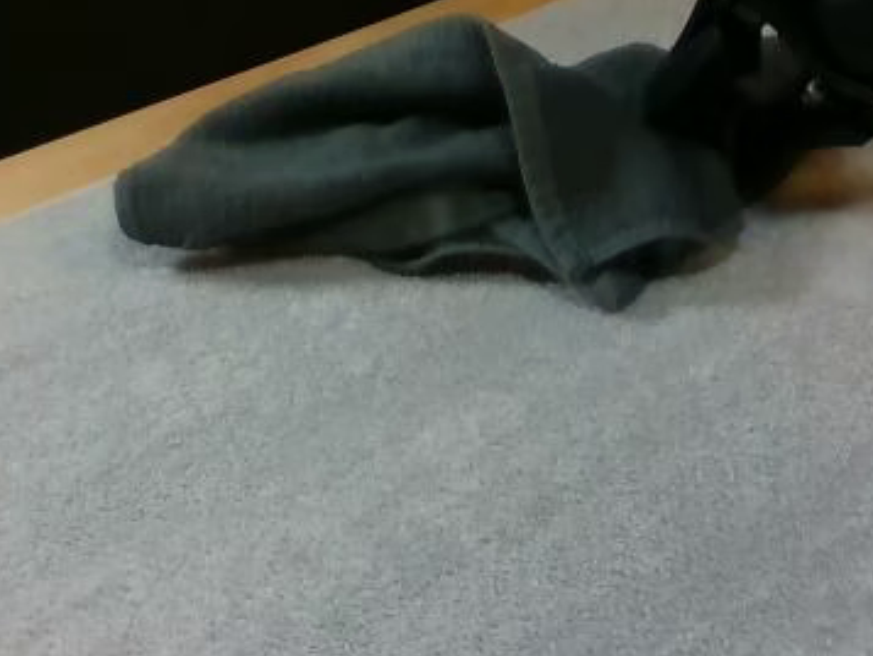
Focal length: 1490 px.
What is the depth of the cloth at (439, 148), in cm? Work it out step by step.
True span ≈ 23.3 cm
Opposite edges: (209, 116), (735, 191)
Span in pixels = √((735 - 209)² + (191 - 116)²) = 531 px
Distance = focal length · true span / span in pixels = 1490 · 23.3 / 531 = 65.4 cm
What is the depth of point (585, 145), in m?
0.63
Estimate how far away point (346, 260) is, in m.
0.66
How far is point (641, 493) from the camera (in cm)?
53.2
